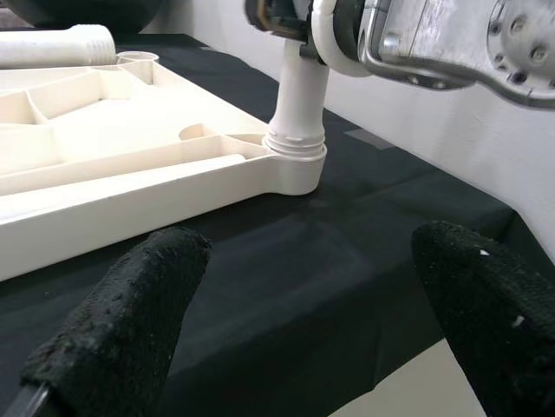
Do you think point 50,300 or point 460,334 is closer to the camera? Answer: Point 460,334
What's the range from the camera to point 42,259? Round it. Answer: 0.21 m
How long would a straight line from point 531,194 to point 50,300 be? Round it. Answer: 0.40 m
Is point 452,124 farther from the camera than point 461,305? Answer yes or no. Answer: Yes
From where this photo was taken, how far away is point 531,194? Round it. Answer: 0.33 m
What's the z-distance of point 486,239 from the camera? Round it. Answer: 0.08 m
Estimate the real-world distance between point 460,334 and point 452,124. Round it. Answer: 0.36 m
